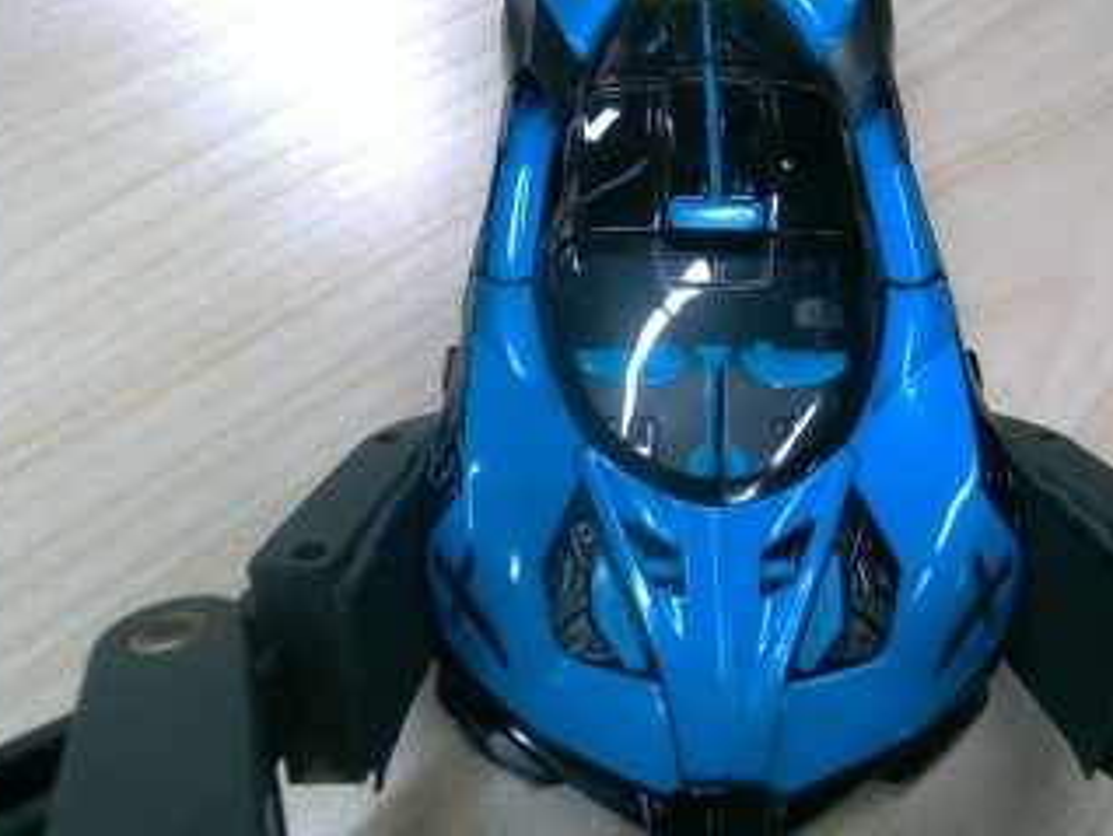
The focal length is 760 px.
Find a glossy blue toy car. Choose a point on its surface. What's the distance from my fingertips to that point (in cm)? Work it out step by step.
Where the fingertips would meet: at (698, 467), depth ≈ 11.4 cm
Glossy blue toy car: at (722, 547), depth ≈ 7.4 cm
Ahead = object depth - fingertip depth = 7.4 - 11.4 = -4.0 cm
Right of the fingertips ≈ -0.1 cm
Down from the fingertips ≈ 0.5 cm
Total distance = √(ahead² + right² + down²) = √((-4.0)² + (-0.1)² + 0.5²) = 4.0 cm
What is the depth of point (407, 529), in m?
0.075
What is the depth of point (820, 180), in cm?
8.6
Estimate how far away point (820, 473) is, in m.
0.077
